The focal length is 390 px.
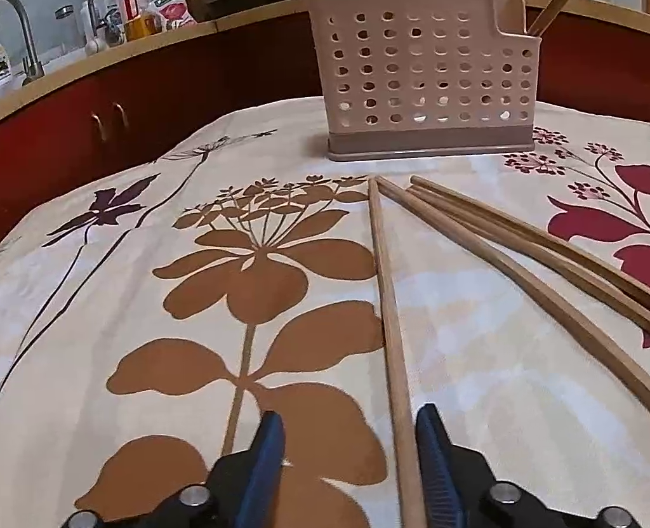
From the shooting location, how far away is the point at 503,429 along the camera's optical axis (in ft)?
0.37

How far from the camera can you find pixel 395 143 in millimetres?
307

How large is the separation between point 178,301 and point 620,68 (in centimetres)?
80.5

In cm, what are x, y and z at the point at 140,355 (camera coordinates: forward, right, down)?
(16.8, -8.9, 4.1)

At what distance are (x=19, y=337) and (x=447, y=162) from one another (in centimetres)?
34.0

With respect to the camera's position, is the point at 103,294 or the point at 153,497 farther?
the point at 103,294

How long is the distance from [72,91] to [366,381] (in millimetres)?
798

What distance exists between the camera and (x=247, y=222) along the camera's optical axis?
0.26m

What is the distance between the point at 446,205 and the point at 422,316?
0.10 metres

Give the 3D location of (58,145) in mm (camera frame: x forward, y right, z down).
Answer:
(603, -514, -251)

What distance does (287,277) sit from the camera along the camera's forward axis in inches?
7.79

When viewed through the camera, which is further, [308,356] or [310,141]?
[310,141]

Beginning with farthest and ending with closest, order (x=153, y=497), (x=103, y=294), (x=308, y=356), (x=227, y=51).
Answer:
(x=227, y=51)
(x=103, y=294)
(x=308, y=356)
(x=153, y=497)

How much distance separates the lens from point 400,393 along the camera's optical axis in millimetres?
129

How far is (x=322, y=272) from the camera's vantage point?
0.20m

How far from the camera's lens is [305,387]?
14.2 centimetres

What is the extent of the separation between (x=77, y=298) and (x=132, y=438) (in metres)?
0.13

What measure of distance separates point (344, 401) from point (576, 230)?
0.571 feet

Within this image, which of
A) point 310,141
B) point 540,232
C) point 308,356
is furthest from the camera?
point 310,141

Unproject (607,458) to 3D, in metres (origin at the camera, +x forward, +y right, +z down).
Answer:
(0.094, 0.096, 0.062)

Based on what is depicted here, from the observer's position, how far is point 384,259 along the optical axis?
7.63 inches

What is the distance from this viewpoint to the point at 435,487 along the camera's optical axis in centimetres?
8.2

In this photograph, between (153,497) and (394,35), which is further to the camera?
(394,35)
